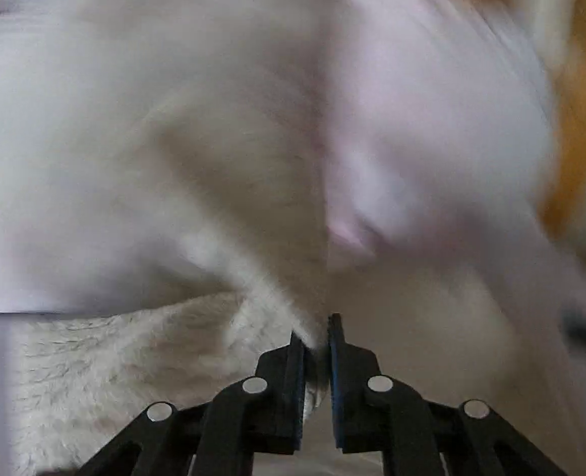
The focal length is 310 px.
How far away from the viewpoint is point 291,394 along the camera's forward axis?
7.8cm

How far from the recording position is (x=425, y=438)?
5.3cm

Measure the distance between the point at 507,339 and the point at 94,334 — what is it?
1.244 feet

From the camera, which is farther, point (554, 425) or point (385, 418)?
point (554, 425)

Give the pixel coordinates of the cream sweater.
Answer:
(117, 363)

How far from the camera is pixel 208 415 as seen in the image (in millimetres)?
67

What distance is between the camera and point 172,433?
62mm

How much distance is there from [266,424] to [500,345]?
27.5cm

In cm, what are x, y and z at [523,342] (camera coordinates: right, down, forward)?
(23.5, 10.5, 24.3)

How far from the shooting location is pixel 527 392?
0.199m

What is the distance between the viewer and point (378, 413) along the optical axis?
0.226 feet

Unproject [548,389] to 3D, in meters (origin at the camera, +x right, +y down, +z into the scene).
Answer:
(0.247, 0.144, 0.199)

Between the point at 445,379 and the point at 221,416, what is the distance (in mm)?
217

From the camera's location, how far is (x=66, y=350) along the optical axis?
0.197 meters

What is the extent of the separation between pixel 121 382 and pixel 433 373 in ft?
0.784

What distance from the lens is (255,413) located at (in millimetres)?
71

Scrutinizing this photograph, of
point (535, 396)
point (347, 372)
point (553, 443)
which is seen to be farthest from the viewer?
point (535, 396)

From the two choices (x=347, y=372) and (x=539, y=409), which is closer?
(x=347, y=372)
